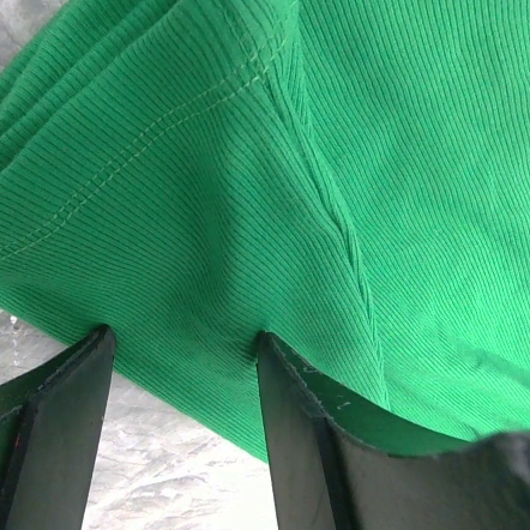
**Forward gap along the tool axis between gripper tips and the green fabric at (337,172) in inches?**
roughly 1.4in

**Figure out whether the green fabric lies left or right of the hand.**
right

